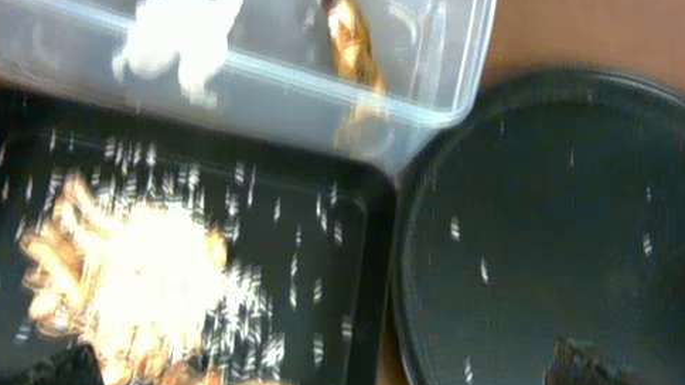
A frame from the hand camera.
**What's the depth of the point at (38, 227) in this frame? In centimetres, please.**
Approximately 27.6cm

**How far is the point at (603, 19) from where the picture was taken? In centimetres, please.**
Approximately 44.0cm

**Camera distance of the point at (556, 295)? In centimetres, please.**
Approximately 32.4cm

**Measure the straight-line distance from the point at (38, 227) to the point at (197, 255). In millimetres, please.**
Approximately 98mm

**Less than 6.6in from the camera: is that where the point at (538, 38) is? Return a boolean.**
False

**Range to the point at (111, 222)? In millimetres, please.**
Approximately 281mm

